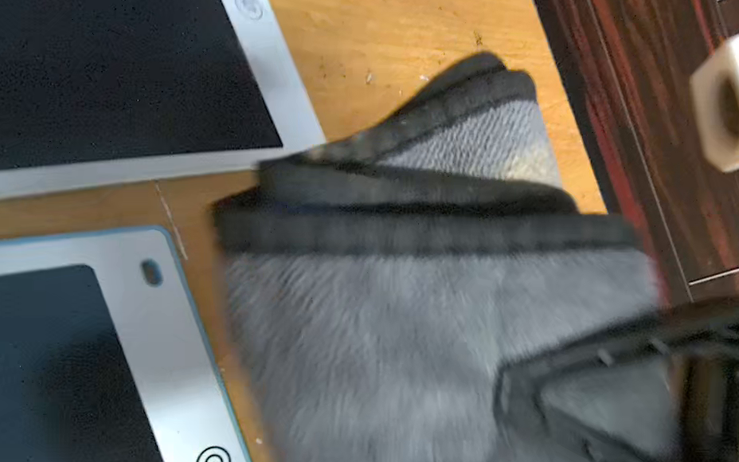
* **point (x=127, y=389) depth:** 0.227 m
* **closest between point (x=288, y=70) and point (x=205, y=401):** Point (x=205, y=401)
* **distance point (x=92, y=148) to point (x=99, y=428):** 0.100 m
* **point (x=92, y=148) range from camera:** 0.251 m
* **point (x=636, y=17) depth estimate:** 0.502 m
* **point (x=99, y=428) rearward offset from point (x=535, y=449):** 0.078 m
